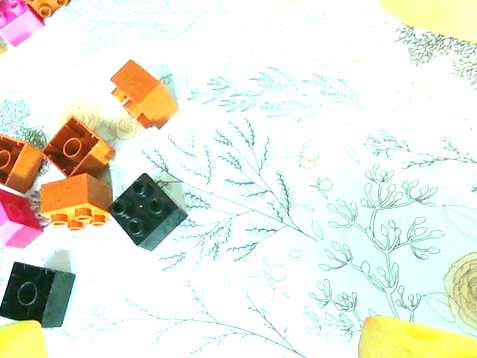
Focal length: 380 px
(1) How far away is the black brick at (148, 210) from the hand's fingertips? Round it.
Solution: 0.12 m
